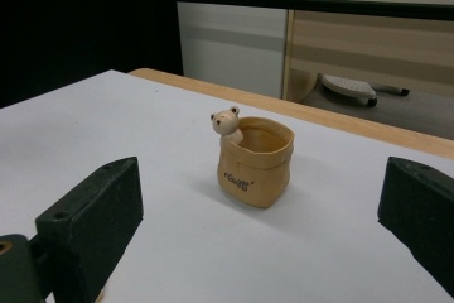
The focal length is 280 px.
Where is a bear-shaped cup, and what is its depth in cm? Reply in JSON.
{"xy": [252, 167], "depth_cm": 27.3}
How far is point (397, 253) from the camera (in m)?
0.256
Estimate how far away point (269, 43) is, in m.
1.511
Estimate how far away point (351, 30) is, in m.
1.296
